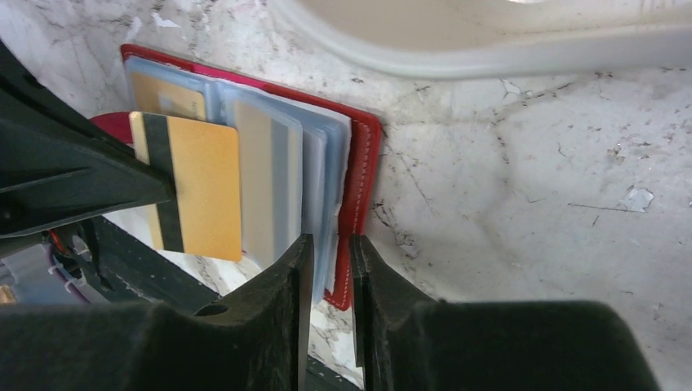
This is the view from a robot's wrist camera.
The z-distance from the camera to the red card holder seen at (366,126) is 13.3 cm.
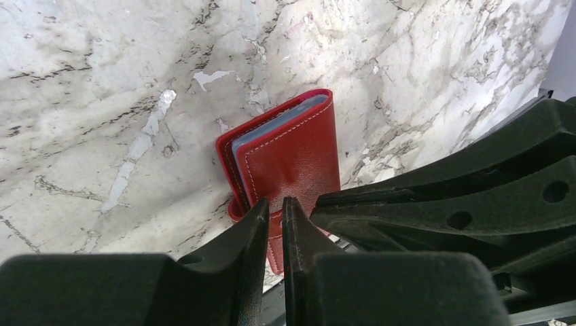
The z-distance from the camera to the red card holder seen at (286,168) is 16.1 cm.
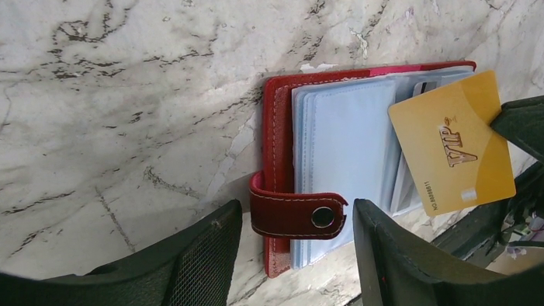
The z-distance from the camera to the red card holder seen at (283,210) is 13.5 cm.
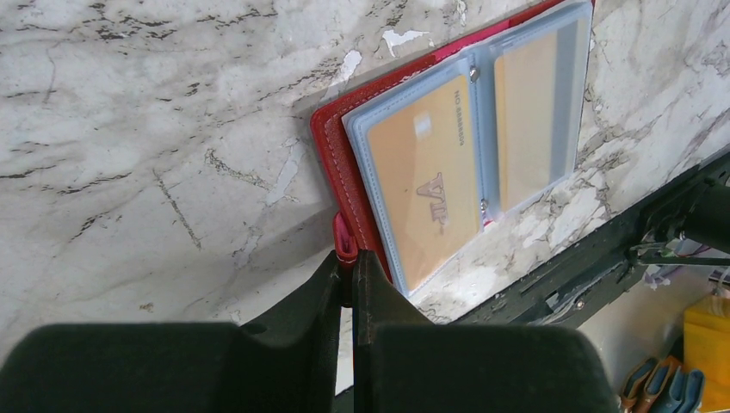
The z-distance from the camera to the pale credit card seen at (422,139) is 14.4 cm.
